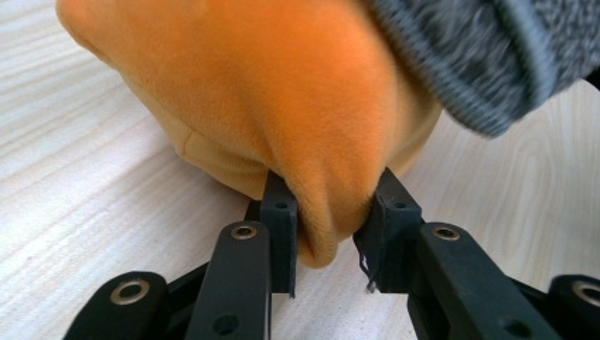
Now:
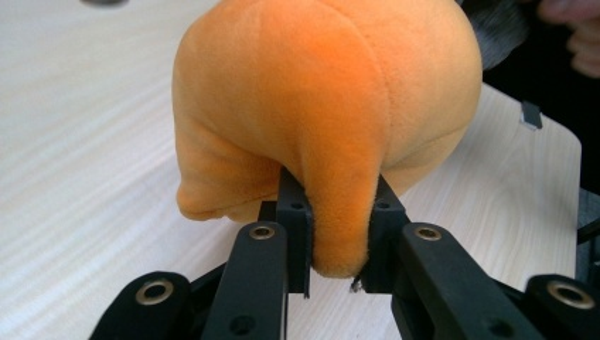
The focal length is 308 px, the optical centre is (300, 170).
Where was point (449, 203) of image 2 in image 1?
[471, 145]
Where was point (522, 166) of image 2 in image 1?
[550, 115]
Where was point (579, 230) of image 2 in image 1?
out of view
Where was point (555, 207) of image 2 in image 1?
[587, 160]
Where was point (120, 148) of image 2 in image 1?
[51, 39]
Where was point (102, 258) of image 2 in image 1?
[3, 171]
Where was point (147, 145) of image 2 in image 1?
hidden
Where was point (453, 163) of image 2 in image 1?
hidden
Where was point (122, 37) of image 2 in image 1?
out of view
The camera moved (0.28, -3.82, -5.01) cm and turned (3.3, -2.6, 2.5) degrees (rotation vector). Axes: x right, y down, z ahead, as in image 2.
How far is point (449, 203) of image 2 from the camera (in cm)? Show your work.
Match in image 1: (471, 145)
Lens distortion: small
With the camera's turn undone = (471, 145) rotated by (-3.3, 2.6, -2.5) degrees = (488, 154)
Parallax in y = 154 − 203 = -49 px
Pixels from centre = 154 − 170 = -16 px
Depth = (focal length × move down − pixels from centre × move ahead) ÷ parallax = (308 × (-3.82) − (-16) × (-5.01)) ÷ (-49) = (-1176.56 − 80.16) ÷ (-49) = -1256.72 ÷ (-49) = 25.6 cm
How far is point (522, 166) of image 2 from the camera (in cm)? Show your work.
Match in image 1: (550, 115)
Lens distortion: small
With the camera's turn undone = (550, 115) rotated by (-3.3, 2.6, -2.5) degrees = (569, 120)
Parallax in x = 569 − 522 = 47 px
Pixels from centre = 569 − 300 = 269 px
Depth = (focal length × move right − pixels from centre × move ahead) ÷ parallax = (308 × 0.28 − 269 × (-5.01)) ÷ 47 = (86.24 − (-1347.69)) ÷ 47 = 1433.93 ÷ 47 = 30.5 cm
